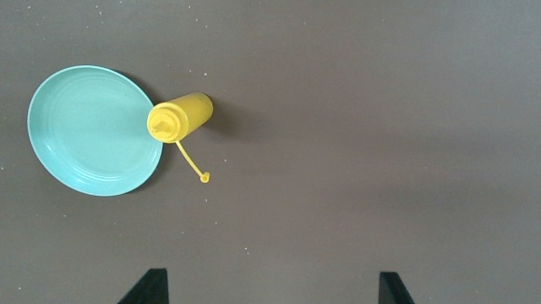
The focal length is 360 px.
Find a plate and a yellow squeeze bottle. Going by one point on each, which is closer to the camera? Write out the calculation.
Plate: pixel (89, 137), depth ≈ 55.2 cm
Yellow squeeze bottle: pixel (174, 118), depth ≈ 40.3 cm
Depths: 40.3 < 55.2
Answer: yellow squeeze bottle
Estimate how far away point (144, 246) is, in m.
0.610
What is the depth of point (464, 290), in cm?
63.6
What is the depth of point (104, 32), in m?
0.520
